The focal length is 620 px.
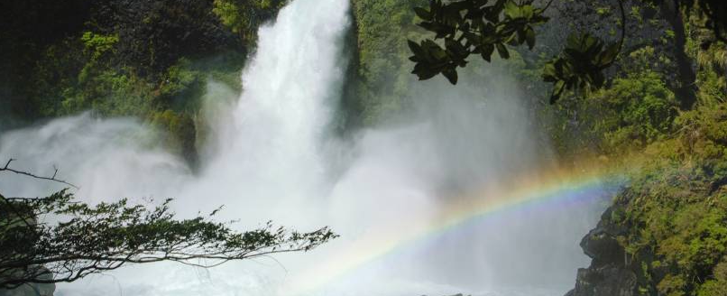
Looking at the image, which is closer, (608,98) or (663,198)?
(663,198)

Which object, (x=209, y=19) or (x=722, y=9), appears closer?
(x=722, y=9)

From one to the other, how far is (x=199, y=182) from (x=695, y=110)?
15.3 meters

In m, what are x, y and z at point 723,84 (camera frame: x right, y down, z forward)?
(5.95, -1.05, 10.03)

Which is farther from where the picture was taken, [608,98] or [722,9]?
[608,98]

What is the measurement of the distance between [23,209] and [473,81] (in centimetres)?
1417

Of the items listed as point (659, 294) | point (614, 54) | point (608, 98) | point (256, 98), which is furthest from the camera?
point (256, 98)

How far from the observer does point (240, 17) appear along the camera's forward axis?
2122 cm

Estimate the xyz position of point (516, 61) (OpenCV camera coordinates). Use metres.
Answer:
(4.23, -2.38, 16.99)

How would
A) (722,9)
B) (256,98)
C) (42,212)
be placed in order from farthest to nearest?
(256,98)
(42,212)
(722,9)

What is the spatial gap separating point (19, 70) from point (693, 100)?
19.7m

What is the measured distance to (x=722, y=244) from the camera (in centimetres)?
790

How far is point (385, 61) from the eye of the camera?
64.5ft

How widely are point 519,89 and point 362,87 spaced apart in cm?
539

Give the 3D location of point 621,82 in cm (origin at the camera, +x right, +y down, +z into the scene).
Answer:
(575, -146, 1364)

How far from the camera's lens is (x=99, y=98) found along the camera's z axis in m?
21.0

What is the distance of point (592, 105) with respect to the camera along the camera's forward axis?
47.8 feet

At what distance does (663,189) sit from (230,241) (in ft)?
22.4

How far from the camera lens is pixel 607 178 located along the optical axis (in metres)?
13.9

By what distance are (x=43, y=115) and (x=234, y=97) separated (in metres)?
6.10

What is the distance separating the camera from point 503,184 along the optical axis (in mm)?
18324

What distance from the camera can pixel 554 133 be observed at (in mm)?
16322

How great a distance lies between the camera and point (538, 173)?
17.4 metres
